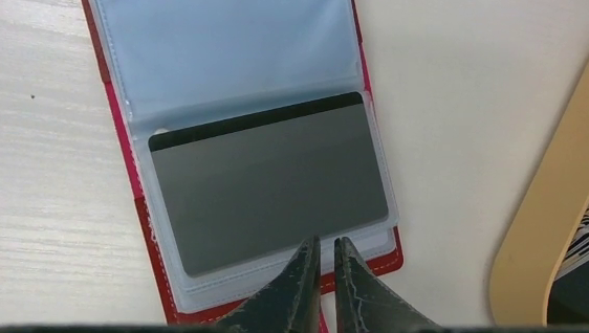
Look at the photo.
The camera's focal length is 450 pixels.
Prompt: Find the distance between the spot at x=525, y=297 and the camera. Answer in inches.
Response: About 7.2 inches from the camera.

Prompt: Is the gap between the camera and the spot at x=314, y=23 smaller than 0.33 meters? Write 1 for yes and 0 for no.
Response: 1

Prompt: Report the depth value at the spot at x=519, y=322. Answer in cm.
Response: Somewhere near 18.9 centimeters.

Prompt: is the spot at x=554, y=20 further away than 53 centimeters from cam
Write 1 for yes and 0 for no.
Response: 0

